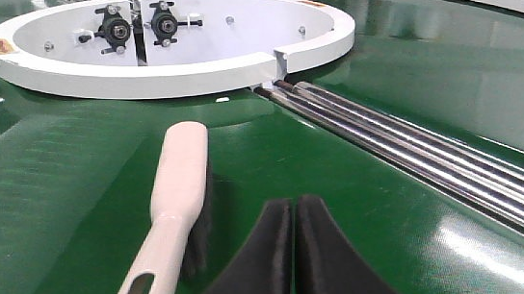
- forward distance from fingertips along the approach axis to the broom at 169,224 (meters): 0.142
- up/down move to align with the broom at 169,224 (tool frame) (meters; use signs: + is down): +0.094
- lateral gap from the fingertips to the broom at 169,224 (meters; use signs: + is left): +0.073
